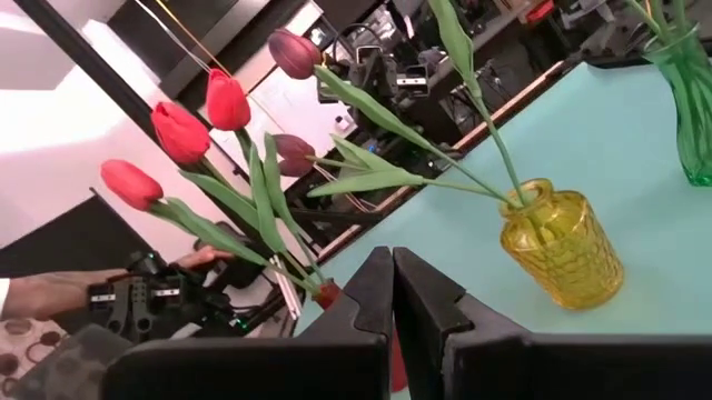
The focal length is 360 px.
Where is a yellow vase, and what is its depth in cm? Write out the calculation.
Position in the image: (554, 240)
Endpoints: (527, 205), (613, 293)
Apparent size = √((613 - 527)² + (293 - 205)²) = 123 px
Actual size ≈ 9.6 cm
Depth = focal length · actual size / apparent size = 360 · 9.6 / 123 = 28.1 cm
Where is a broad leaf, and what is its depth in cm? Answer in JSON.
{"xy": [236, 200], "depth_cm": 29.1}
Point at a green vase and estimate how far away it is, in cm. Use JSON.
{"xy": [681, 60], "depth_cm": 25.5}
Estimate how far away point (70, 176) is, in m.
2.73
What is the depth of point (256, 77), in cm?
352.2
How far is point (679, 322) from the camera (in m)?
0.23
